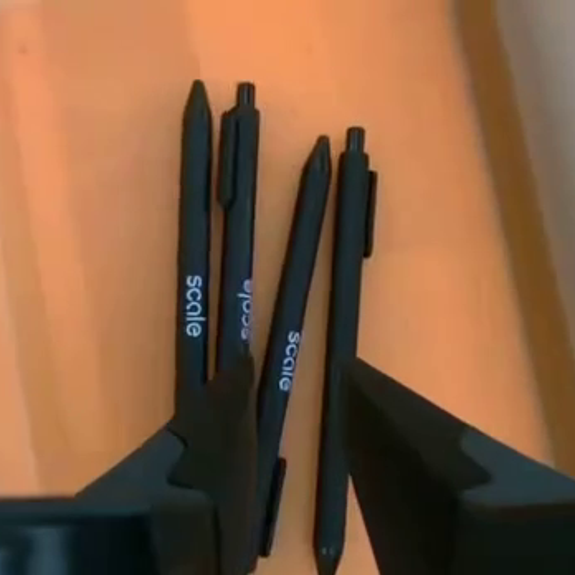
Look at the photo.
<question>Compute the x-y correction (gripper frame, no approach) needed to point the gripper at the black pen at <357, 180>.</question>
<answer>2.4 cm to the right, 3.0 cm up.</answer>
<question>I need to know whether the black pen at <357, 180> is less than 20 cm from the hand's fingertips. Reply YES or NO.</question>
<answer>YES.</answer>
